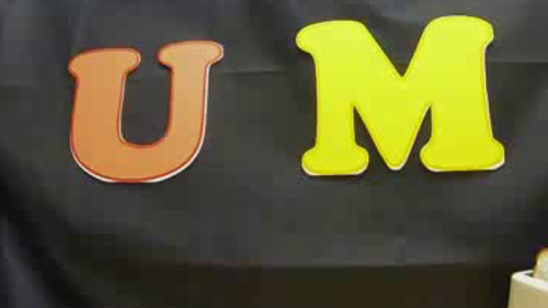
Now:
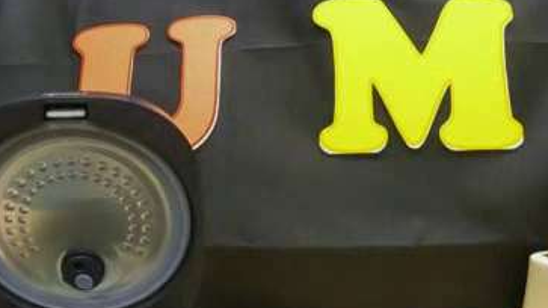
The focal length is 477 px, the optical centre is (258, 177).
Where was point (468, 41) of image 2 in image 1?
[449, 62]
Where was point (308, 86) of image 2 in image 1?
[291, 109]
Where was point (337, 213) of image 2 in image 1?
[319, 233]
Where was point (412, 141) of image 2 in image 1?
[393, 162]
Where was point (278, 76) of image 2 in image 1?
[262, 99]
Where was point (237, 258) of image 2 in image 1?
[220, 277]
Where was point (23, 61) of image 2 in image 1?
[21, 83]
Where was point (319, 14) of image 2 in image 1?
[302, 38]
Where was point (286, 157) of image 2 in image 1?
[269, 179]
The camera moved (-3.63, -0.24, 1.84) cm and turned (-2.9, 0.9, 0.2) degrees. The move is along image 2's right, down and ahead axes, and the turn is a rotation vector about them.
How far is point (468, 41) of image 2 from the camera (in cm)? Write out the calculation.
Same point in image 1: (449, 62)
Lens distortion: too large to triangulate
Depth by eye ~ 64.0 cm
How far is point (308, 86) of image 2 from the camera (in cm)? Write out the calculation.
Same point in image 1: (291, 109)
Lens distortion: too large to triangulate
Depth by eye ~ 71.1 cm
